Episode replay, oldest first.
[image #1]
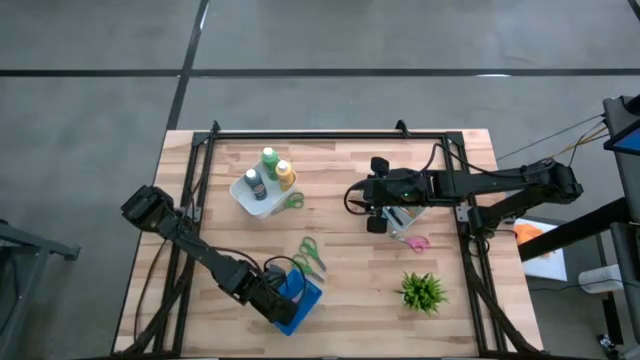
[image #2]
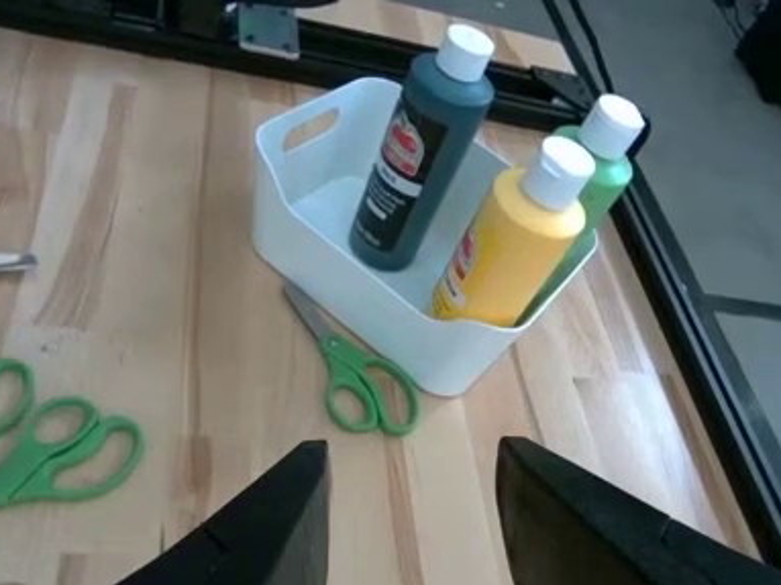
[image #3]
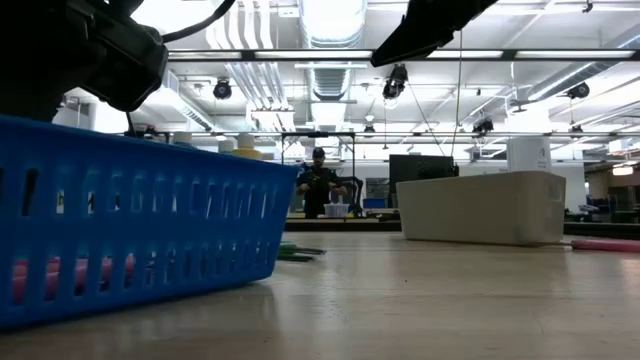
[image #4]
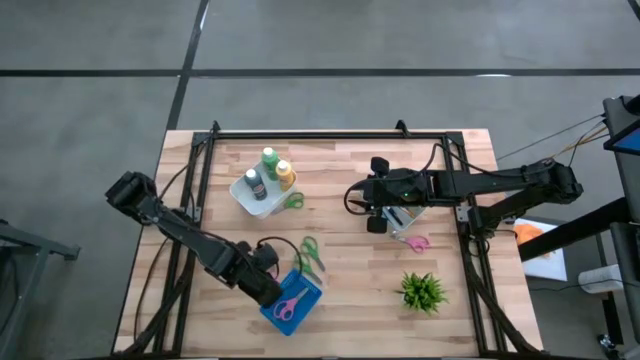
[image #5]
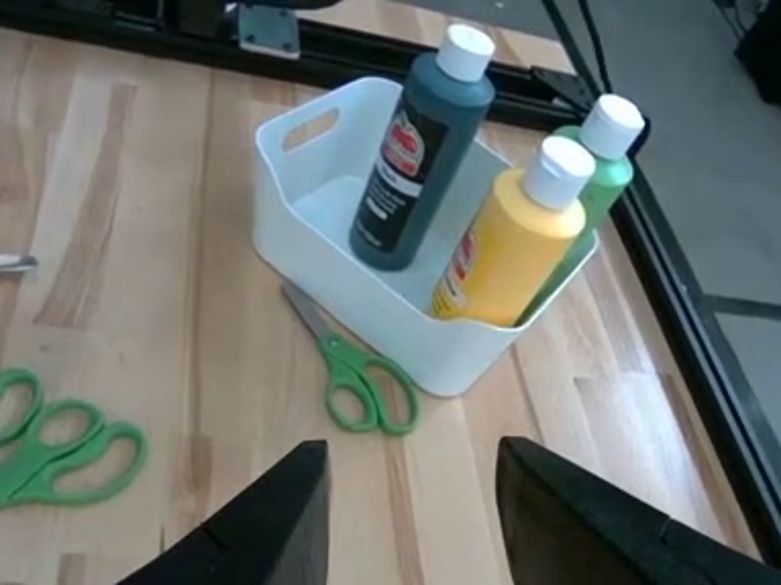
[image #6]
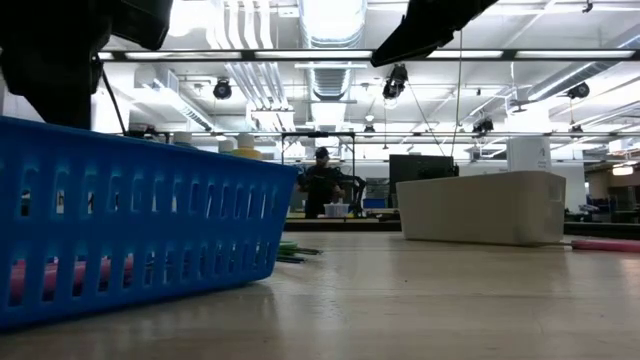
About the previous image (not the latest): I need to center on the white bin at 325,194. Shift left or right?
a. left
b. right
a
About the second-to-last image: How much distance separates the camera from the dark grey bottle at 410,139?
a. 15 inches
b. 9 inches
a
